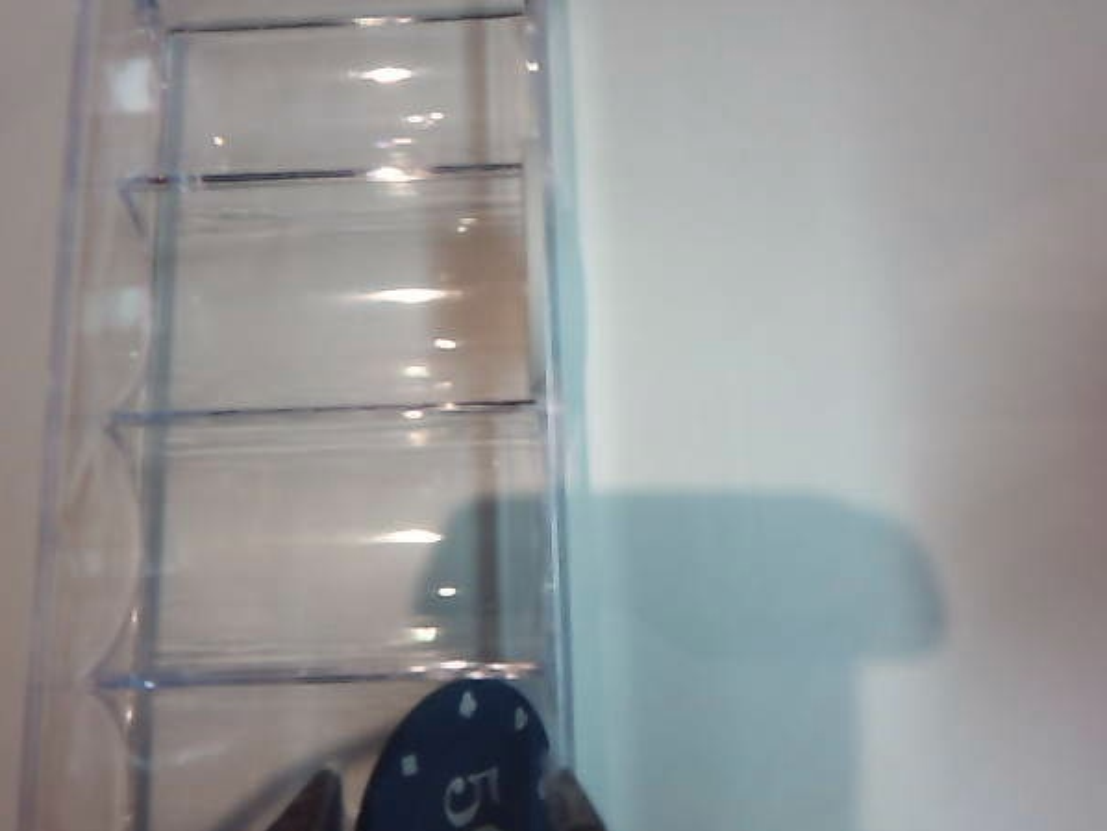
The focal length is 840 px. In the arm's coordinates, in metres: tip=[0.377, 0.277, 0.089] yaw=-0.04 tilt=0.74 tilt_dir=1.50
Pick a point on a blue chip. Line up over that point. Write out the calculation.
Blue chip: at (454, 798)
Where the gripper would land: (453, 751)
Error right in the image ≈ 0.000 m
Error up in the image ≈ -0.005 m
Image right, in the arm's axes = (cos(yaw), sin(yaw)) = (cos(-0.04), sin(-0.04)) = (0.999, -0.040)
Image up, in the arm's axes = (-sin(yaw), cos(yaw)) = (0.040, 0.999)
Move = error right × image right + error up × image up = 0.000 × (0.999, -0.040) + (-0.005) × (0.040, 0.999) = (0.000, -0.005) m
New position = tip + move = (0.377, 0.277) + (0.000, -0.005) = (0.377, 0.272) m
Distance to move = √(0.000² + (-0.005)²) = 0.005 m
Already lined up (within 0.02 m)? 0.005 < 0.02, so yes
